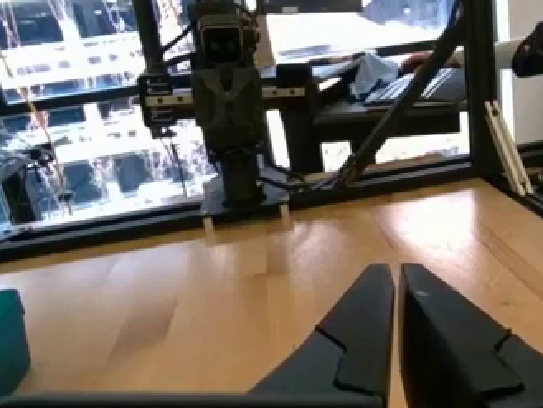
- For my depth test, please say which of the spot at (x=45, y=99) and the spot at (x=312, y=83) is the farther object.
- The spot at (x=45, y=99)
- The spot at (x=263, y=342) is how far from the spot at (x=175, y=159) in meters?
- 2.409 metres
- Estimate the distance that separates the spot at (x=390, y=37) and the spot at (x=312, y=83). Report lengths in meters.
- 2.378 metres
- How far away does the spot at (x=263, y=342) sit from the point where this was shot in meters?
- 0.460 metres
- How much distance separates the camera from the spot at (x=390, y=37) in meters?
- 2.806 metres
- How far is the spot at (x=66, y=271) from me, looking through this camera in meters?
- 0.717 metres
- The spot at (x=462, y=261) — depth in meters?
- 0.521 metres
